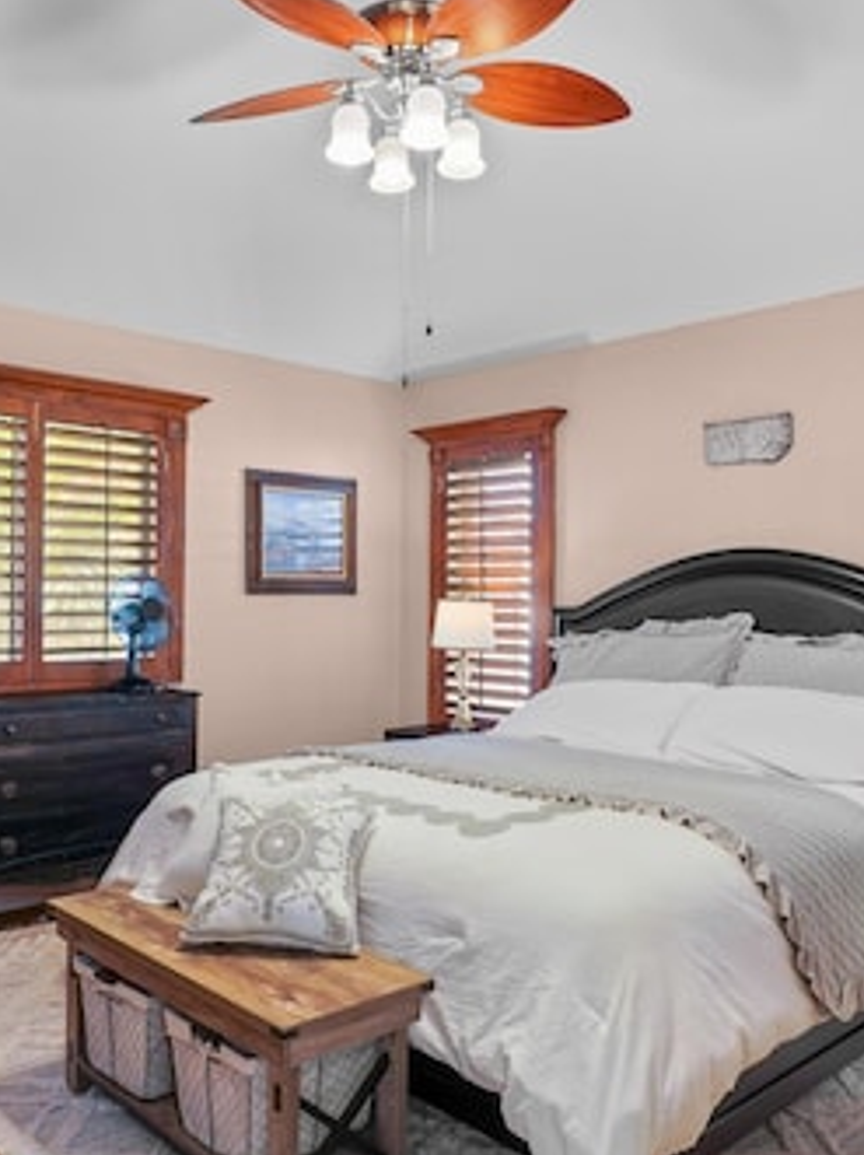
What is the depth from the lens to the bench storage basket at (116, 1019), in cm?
262.6
